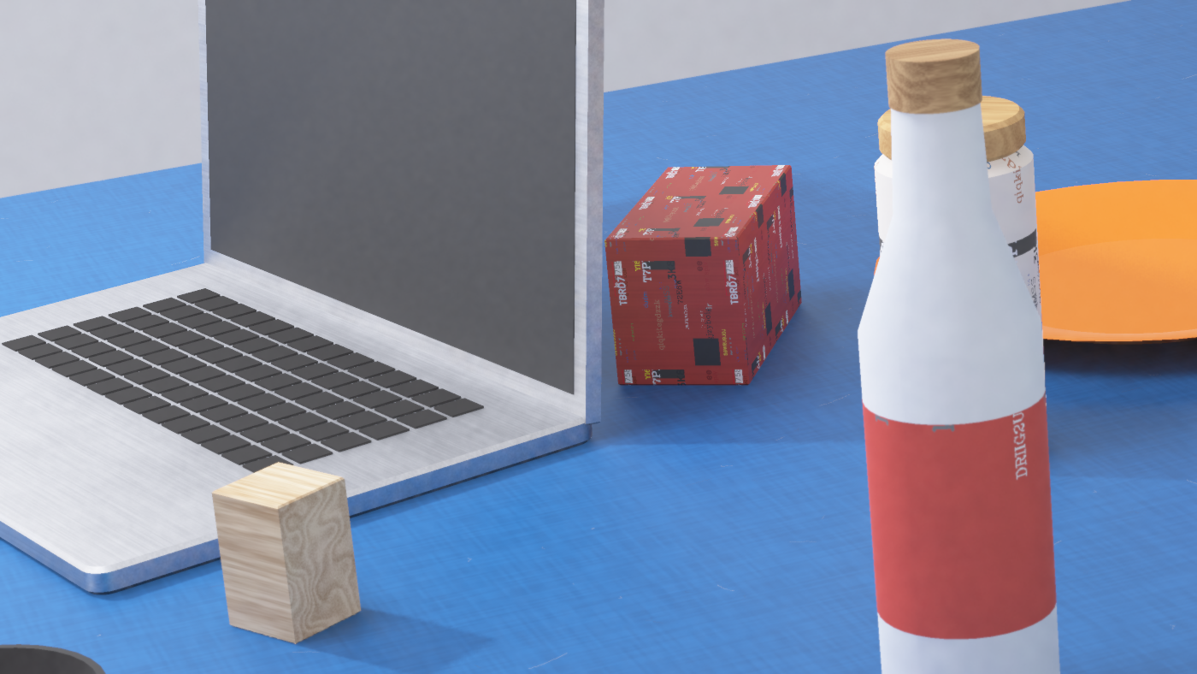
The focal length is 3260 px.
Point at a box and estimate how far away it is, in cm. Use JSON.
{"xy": [704, 275], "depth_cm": 144.1}
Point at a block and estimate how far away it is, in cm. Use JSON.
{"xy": [286, 552], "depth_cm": 120.9}
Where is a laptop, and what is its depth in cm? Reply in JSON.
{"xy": [331, 284], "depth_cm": 156.7}
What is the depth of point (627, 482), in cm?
135.0
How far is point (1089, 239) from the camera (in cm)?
159.7
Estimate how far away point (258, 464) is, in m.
1.375
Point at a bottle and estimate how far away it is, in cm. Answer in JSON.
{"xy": [954, 398], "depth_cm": 104.3}
